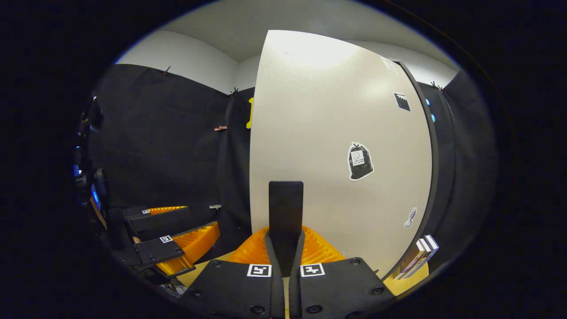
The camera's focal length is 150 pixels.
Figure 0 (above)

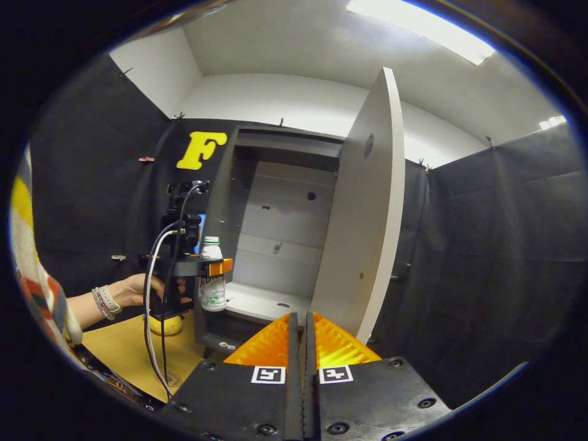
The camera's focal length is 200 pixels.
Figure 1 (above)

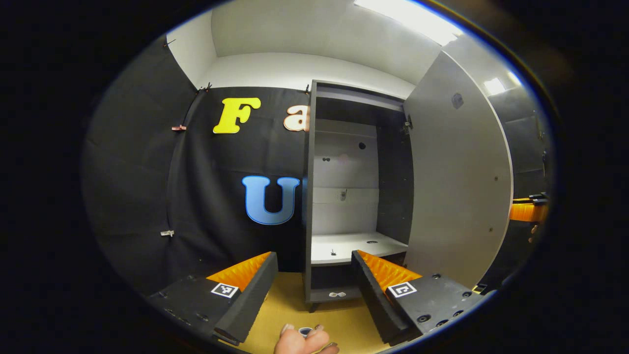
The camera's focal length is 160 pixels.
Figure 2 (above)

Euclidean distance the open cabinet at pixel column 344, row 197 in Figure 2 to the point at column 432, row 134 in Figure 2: 491 millimetres.
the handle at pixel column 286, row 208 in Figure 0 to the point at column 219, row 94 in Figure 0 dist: 1550 millimetres.
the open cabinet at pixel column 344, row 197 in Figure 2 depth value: 723 millimetres.
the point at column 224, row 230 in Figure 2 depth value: 782 millimetres.
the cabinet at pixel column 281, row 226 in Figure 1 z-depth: 848 millimetres.
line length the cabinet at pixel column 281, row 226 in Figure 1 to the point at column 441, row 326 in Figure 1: 1053 millimetres.
